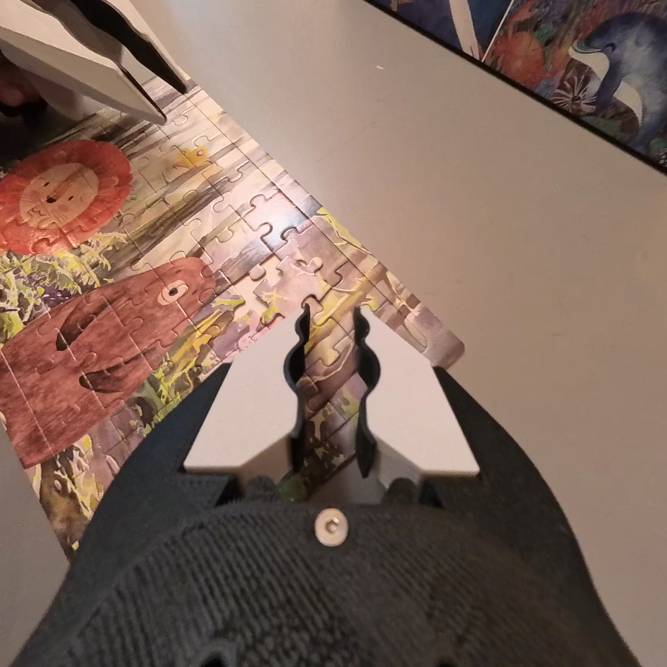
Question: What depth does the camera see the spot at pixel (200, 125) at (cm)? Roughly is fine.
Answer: about 20 centimetres

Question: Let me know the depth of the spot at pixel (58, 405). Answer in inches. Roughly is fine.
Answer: about 6 inches

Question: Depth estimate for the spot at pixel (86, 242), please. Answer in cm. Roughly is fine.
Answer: about 18 centimetres

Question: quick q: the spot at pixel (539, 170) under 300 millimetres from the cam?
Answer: yes

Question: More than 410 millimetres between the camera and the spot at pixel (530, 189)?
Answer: no

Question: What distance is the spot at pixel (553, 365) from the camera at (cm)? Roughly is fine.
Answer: about 15 centimetres

